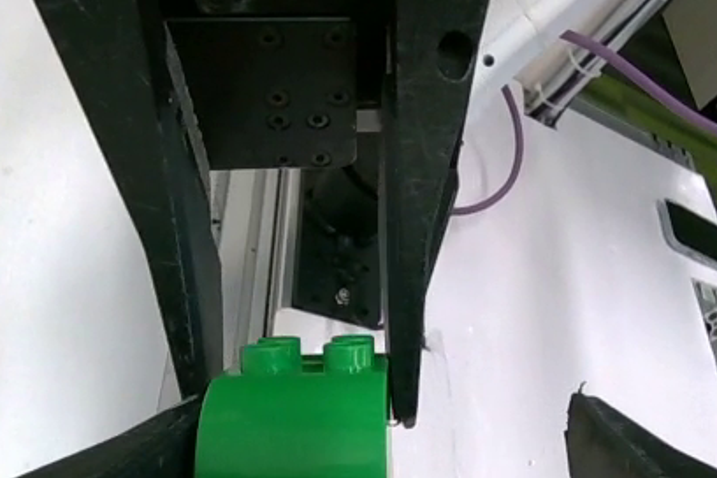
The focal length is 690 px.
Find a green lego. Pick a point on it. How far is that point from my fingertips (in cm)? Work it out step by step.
Where the fingertips would meet: at (398, 407), depth: about 14.9 cm
Green lego: at (292, 429), depth: about 11.4 cm
Forward = object depth - fingertip depth = 11.4 - 14.9 = -3.5 cm
Right of the fingertips: about -1.6 cm
Down from the fingertips: about 0.0 cm
Distance = sqrt(forward^2 + right^2 + down^2) = sqrt((-3.5)^2 + (-1.6)^2 + 0.0^2) = 3.8 cm
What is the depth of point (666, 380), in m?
0.706
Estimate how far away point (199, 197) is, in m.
0.153
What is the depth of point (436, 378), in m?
0.544
